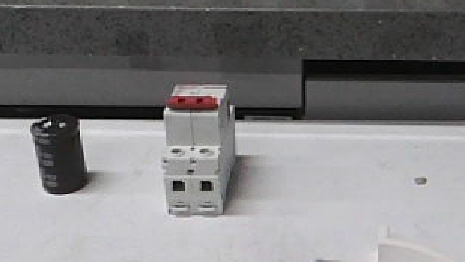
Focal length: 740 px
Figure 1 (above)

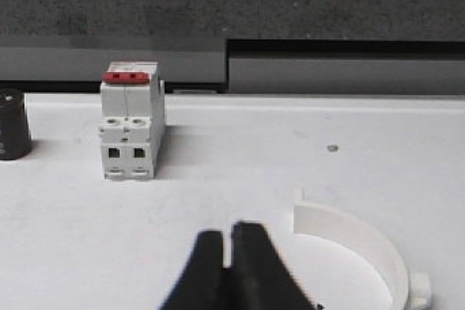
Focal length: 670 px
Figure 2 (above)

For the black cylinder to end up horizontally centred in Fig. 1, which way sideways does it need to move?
right
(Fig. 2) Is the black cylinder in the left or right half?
left
